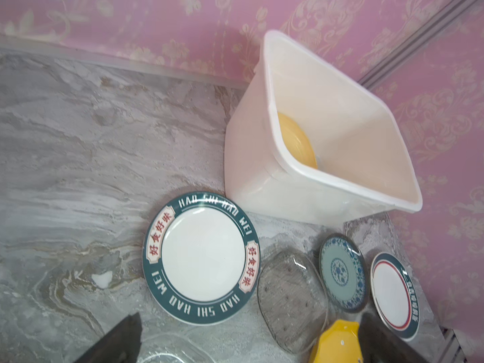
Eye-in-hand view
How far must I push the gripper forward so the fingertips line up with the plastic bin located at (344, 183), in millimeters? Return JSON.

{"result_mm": 202}

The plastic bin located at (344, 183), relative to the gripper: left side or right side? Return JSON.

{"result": "right"}

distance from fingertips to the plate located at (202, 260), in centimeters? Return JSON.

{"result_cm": 25.8}

